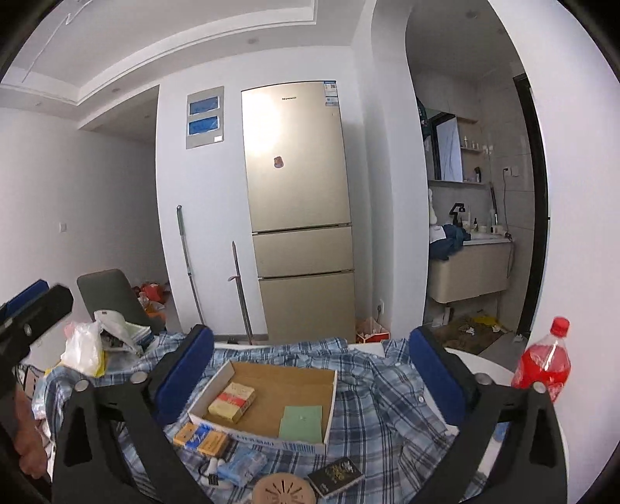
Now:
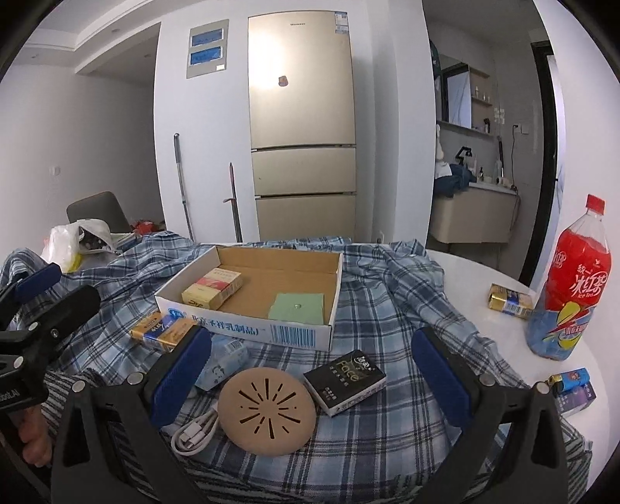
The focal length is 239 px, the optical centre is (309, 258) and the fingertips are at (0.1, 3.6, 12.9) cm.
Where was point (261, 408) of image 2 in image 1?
[280, 497]
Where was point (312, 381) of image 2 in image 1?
[313, 479]
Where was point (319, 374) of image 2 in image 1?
[318, 475]
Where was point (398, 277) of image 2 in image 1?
[382, 392]
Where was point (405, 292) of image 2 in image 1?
[386, 406]
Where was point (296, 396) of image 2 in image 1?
[302, 489]
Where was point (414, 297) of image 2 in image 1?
[393, 411]
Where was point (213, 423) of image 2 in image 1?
out of view
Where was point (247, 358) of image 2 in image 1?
[266, 462]
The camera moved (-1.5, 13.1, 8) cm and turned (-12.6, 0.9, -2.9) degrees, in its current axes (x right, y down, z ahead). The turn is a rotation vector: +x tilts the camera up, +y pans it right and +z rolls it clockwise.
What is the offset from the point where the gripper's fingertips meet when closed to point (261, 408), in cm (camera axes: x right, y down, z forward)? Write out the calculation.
In image 1: (280, 497)
Lens distortion: too large to triangulate
Estimated depth ≈ 15.5 cm
Right of the camera ≈ -3.7 cm
Down from the camera ≈ 11.5 cm
From the fingertips = (right, down, depth) - fingertips = (-3.7, 11.5, 15.5) - (0.1, 3.6, 12.9) = (-3.8, 7.9, 2.6) cm
Would closing now pinch that exact spot? no
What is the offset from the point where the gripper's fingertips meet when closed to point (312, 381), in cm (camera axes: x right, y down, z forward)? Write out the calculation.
In image 1: (313, 479)
Lens distortion: too large to triangulate
Estimated depth ≈ 19.3 cm
Right of the camera ≈ 0.3 cm
Down from the camera ≈ 10.9 cm
From the fingertips = (right, down, depth) - fingertips = (0.3, 10.9, 19.3) - (0.1, 3.6, 12.9) = (0.2, 7.3, 6.4) cm
Would closing now pinch that exact spot? no
